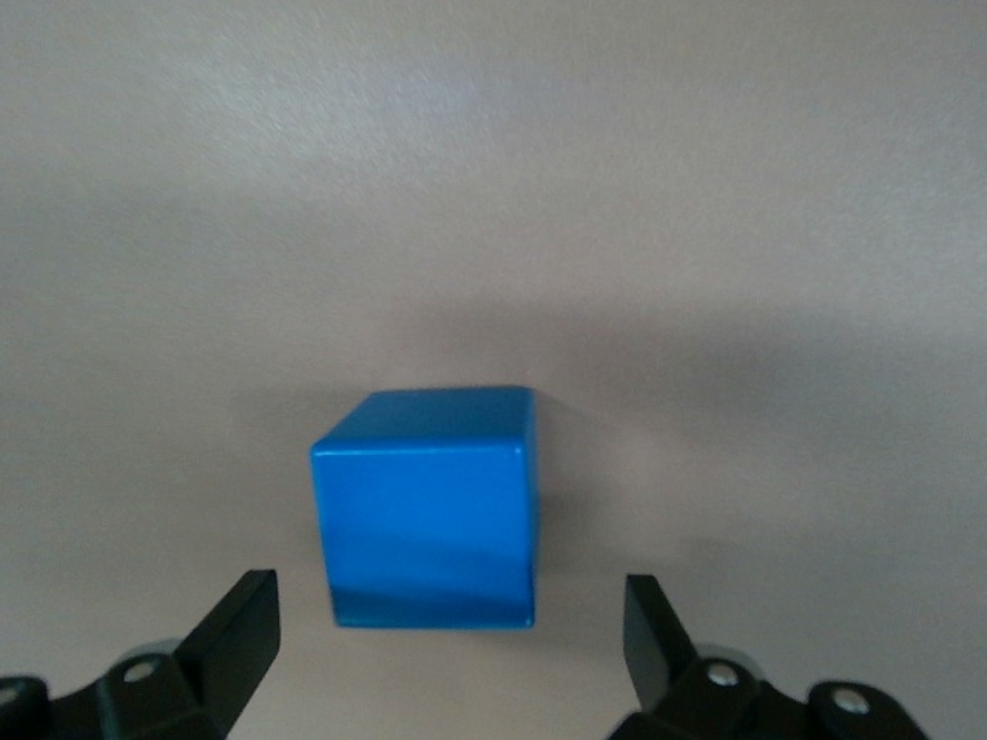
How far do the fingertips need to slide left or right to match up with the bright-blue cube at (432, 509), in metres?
0.004 left

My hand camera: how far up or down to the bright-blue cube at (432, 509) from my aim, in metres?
0.032 up

